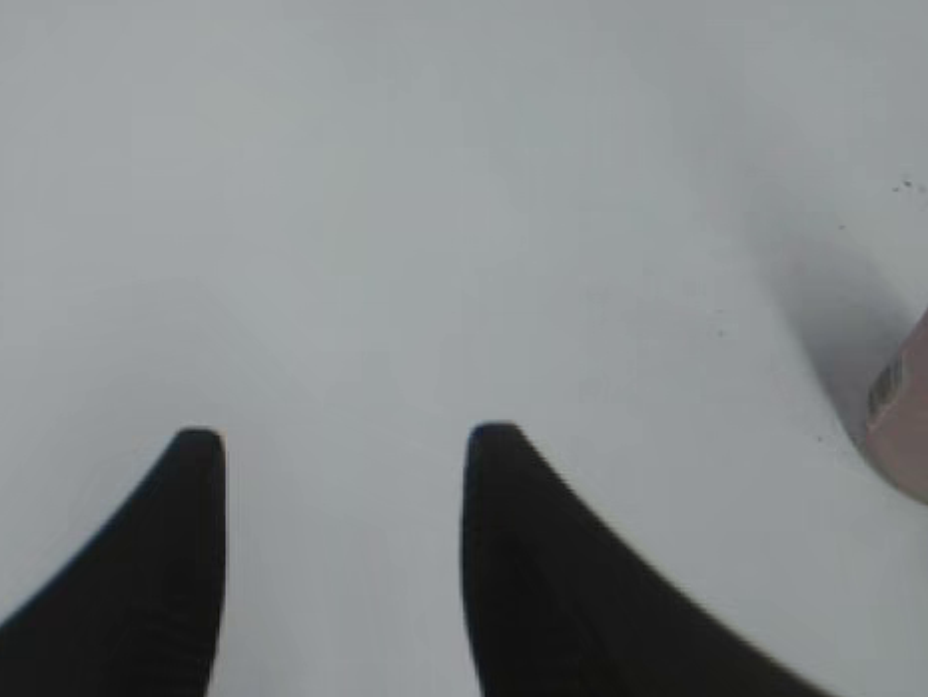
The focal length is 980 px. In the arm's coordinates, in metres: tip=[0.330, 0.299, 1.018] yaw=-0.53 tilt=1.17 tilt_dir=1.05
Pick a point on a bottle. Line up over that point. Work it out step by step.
Bottle: pixel (927, 408)
Spot straight below the gripper: below the picture
Gap right in the picture ≈ 0.216 m
Gap up in the picture ≈ 0.153 m
Picture right, in the arm's axes = (cos(yaw), sin(yaw)) = (cos(-0.53), sin(-0.53)) = (0.863, -0.506)
Picture up, in the arm's axes = (-sin(yaw), cos(yaw)) = (0.506, 0.863)
Move = gap right · picture right + gap up · picture up = 0.216 · (0.863, -0.506) + 0.153 · (0.506, 0.863) = (0.264, 0.023) m
Target = tip + move = (0.330, 0.299) + (0.264, 0.023) = (0.594, 0.322) m
Length of the move = √(0.264² + 0.023²) = 0.265 m
Lined up before the move (within 0.02 m)? 0.265 ≥ 0.02, so no
